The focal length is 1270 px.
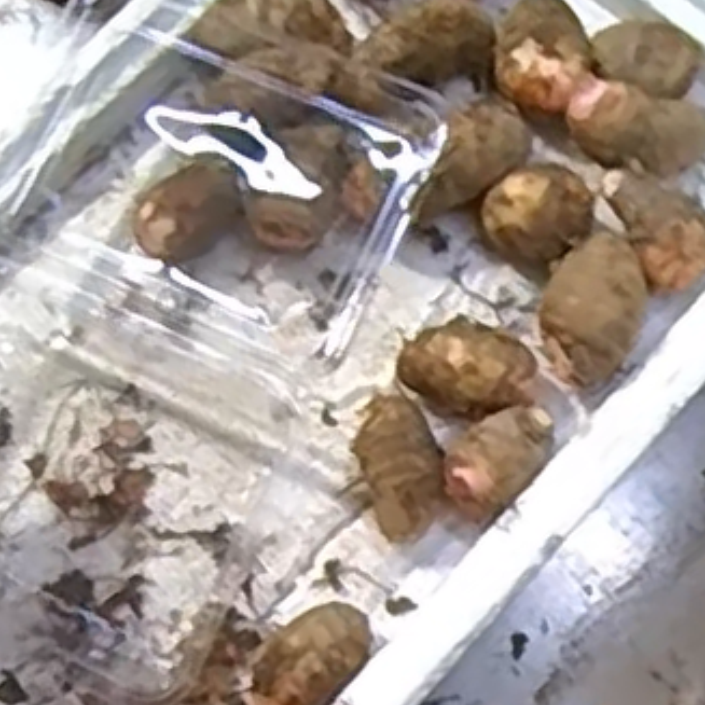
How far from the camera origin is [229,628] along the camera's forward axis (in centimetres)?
52.3

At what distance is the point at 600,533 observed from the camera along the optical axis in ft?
1.814

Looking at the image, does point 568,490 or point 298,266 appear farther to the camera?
point 298,266

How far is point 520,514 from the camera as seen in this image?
51.4cm

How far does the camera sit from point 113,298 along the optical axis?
0.569 metres

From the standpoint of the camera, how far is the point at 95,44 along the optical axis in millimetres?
572

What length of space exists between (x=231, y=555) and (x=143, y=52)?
0.233m

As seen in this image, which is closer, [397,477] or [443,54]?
[397,477]

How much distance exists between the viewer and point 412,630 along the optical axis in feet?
1.657

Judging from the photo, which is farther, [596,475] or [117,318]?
[117,318]

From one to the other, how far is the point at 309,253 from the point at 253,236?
0.026 metres

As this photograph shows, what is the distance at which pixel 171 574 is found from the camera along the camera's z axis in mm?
532

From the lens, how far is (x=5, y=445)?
21.56 inches

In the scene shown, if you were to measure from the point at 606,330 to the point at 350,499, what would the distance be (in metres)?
0.127

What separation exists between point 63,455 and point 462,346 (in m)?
0.178

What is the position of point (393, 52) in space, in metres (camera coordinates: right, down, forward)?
(0.018, -0.132, 0.569)

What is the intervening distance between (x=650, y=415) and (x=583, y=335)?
1.65 inches

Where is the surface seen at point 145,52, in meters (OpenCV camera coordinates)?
(-0.095, -0.137, 0.584)

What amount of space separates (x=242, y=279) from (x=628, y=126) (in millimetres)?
179

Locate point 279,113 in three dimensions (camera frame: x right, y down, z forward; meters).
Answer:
(-0.033, -0.106, 0.566)

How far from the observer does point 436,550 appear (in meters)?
0.536
